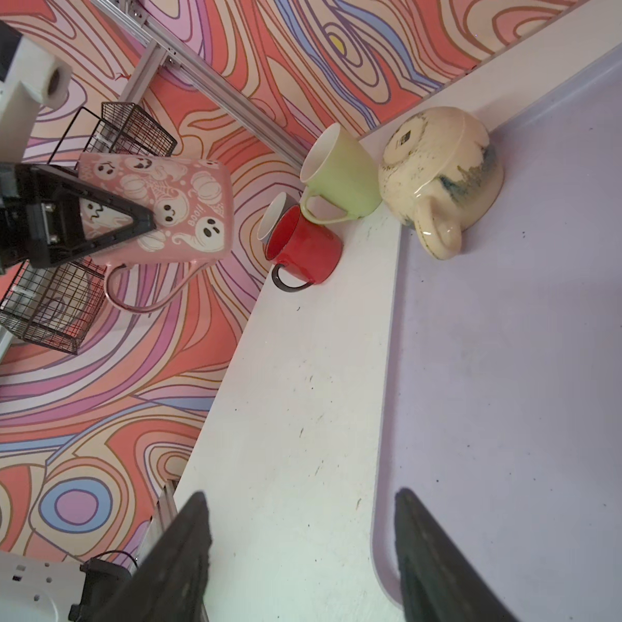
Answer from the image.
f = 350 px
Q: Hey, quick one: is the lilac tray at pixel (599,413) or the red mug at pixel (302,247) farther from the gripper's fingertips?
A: The red mug.
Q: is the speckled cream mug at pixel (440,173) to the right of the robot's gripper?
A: Yes.
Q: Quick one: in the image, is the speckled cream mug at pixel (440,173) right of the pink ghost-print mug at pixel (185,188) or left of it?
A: Right.
